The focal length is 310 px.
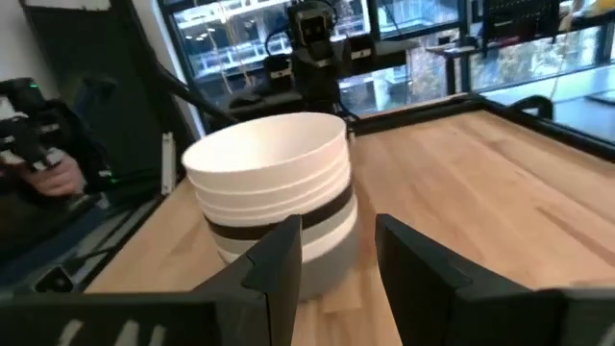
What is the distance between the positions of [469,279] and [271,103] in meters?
1.078

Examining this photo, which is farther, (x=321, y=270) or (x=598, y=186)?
(x=598, y=186)

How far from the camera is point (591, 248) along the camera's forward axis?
0.301 m

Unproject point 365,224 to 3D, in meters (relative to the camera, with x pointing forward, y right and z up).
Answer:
(0.420, 0.070, -0.068)

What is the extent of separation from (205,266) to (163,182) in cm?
37.5

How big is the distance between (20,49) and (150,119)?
2.663 meters

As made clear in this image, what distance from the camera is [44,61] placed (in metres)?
2.562

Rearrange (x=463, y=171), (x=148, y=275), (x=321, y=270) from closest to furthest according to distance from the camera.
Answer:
(x=321, y=270) < (x=148, y=275) < (x=463, y=171)

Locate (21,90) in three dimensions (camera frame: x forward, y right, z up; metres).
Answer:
(0.546, -0.515, 0.147)

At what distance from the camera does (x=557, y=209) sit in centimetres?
36.3

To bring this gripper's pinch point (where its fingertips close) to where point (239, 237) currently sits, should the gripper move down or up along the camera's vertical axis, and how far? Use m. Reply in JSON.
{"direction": "down", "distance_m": 0.036}

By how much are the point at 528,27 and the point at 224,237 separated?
2.648 m

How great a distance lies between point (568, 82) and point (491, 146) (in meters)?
3.920

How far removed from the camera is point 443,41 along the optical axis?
276.8 cm

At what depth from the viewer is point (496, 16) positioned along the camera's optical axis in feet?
6.846

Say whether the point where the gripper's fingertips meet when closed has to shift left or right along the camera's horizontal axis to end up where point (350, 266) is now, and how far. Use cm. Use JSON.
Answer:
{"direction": "right", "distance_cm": 2.9}

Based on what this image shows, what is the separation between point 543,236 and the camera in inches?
12.90

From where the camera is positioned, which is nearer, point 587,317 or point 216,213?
point 587,317

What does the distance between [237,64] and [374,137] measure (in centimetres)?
320.4

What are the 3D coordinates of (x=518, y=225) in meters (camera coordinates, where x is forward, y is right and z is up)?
(0.353, 0.233, -0.059)

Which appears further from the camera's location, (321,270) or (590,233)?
(590,233)

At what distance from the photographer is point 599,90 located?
3.129 metres

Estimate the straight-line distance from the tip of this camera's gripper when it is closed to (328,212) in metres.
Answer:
0.160

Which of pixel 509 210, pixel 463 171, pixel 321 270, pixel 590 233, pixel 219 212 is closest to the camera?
pixel 219 212

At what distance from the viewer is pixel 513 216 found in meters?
0.368

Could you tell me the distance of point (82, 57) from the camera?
2630 mm

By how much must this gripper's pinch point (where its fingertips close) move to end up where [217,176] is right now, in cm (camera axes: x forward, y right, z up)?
(13.6, -8.6, 1.7)
